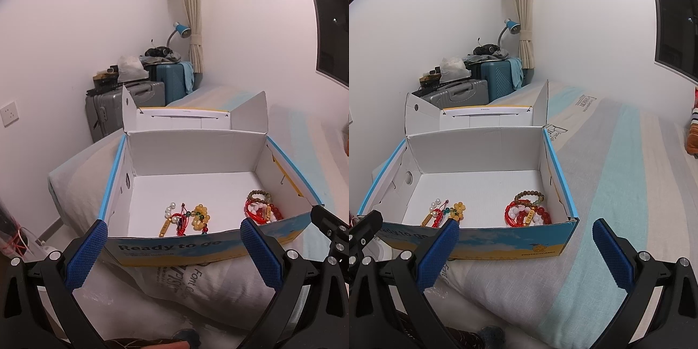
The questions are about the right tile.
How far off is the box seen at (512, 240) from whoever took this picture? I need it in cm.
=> 19.4 cm
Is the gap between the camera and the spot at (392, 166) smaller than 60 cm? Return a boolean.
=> True
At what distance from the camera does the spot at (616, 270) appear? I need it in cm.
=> 6.8 cm
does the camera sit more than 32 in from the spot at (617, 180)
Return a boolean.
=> False
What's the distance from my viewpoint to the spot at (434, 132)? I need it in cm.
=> 32.6 cm
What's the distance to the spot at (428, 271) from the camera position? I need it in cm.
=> 6.2 cm
